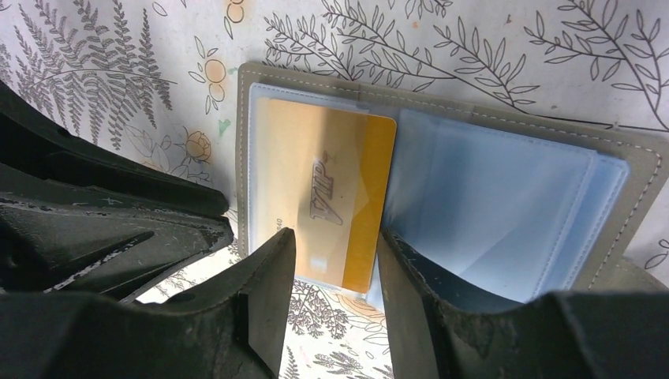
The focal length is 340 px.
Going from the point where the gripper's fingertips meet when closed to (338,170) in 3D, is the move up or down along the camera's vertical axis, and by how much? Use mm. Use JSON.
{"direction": "up", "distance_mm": 28}

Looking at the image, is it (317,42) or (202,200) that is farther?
(202,200)

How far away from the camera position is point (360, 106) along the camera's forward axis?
13.5cm

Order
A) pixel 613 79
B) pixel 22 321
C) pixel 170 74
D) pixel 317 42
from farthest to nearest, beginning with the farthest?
1. pixel 170 74
2. pixel 317 42
3. pixel 613 79
4. pixel 22 321

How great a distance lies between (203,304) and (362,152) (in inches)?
3.35

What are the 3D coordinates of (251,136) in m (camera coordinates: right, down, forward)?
(-0.041, -0.027, 0.162)

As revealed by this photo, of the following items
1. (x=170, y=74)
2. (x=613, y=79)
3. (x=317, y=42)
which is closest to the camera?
(x=613, y=79)

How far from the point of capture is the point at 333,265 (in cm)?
16.3

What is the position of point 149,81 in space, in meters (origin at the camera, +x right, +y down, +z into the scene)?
(-0.103, -0.061, 0.185)

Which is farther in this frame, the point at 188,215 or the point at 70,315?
the point at 188,215

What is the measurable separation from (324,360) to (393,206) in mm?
119

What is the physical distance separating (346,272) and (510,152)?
8.7 centimetres

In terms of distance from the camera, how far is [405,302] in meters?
0.086

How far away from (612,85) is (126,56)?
22.0cm

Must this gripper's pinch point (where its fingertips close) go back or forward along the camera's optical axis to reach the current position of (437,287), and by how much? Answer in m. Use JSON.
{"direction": "back", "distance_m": 0.068}

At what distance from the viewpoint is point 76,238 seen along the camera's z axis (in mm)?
139

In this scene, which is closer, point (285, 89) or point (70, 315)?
point (70, 315)

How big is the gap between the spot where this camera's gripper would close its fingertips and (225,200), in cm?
7.4

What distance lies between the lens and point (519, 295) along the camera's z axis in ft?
0.436

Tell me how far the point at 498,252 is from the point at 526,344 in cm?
10.2

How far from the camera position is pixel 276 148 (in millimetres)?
152

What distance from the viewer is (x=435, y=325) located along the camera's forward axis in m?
0.060

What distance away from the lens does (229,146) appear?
0.177m

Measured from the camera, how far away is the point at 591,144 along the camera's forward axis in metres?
0.110

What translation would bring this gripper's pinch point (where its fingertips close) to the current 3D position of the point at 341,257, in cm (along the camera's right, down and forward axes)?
(0.3, 1.1, 0.9)

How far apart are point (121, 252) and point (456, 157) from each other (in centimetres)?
14.5

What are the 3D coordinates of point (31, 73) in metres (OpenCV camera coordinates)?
(-0.207, -0.081, 0.229)
